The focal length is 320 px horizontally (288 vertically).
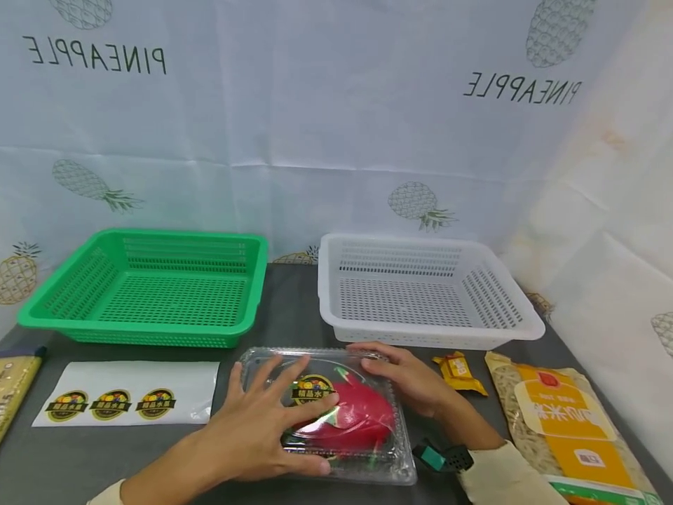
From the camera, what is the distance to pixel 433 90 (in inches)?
20.30

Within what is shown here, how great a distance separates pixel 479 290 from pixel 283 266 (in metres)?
0.411

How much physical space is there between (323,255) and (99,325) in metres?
0.392

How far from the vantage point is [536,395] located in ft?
1.698

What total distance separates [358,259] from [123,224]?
19.93 inches

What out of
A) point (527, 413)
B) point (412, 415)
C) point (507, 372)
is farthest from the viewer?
point (507, 372)

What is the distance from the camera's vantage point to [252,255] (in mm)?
613

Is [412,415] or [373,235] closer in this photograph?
[412,415]

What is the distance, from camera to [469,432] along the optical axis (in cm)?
39.6

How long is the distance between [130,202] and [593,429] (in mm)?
849

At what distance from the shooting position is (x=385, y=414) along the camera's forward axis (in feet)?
1.298

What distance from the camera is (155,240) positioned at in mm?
633

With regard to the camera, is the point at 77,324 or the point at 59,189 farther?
the point at 59,189

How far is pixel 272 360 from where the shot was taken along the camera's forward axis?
0.409m

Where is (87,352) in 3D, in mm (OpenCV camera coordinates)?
(-405, 182, 484)

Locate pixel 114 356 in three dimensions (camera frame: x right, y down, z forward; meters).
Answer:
(-0.368, 0.191, 0.497)

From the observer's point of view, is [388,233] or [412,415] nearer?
[412,415]

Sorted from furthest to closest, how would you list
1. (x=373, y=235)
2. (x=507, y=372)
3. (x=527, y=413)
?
(x=373, y=235)
(x=507, y=372)
(x=527, y=413)

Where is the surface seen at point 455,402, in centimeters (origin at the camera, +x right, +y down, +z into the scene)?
(14.4, 20.4, 41.5)

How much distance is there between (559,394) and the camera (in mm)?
522

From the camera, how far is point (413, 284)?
73.1 centimetres

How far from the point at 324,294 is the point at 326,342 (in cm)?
10.6

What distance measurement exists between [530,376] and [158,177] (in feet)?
2.356
